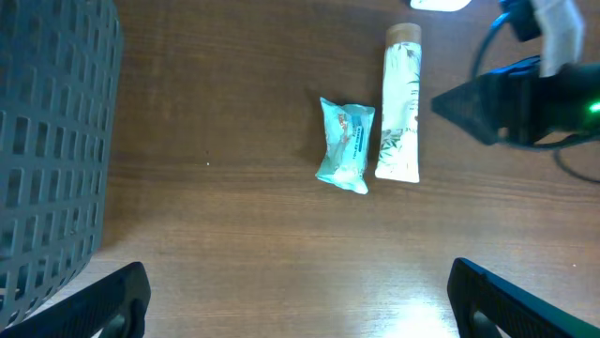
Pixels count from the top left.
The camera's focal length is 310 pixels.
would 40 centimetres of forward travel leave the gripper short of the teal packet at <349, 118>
No
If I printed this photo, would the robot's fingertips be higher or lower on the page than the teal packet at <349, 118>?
Lower
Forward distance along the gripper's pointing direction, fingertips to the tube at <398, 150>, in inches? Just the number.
11.8
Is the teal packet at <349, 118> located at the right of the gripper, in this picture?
Yes
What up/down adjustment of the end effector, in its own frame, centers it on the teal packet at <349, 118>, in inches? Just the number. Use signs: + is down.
1.7
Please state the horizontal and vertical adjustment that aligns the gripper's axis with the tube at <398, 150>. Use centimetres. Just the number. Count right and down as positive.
12.8, 8.1
